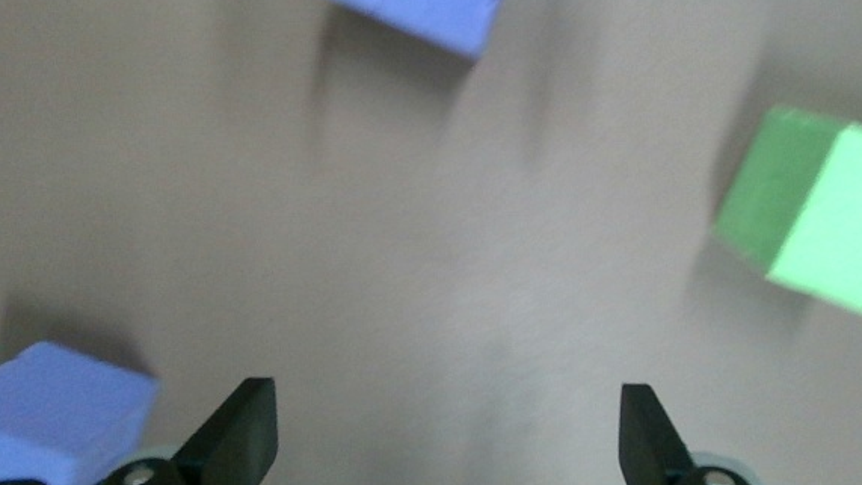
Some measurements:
**Question:** what vertical direction in the picture gets the gripper away from the green block at (844, 215), down or up?
**Answer:** Down.

**Question:** What sideways direction in this view does the purple block at (67, 413) need to be moved for it to be in line with the gripper?
**Answer:** Right.

**Question:** The purple block at (67, 413) is the destination. Which way should the green block at (844, 215) be pushed: left or right?
**Answer:** Left.

**Question:** In the camera frame, which vertical direction should the end effector take to avoid the purple block at (67, 413): down or up?
**Answer:** Up.

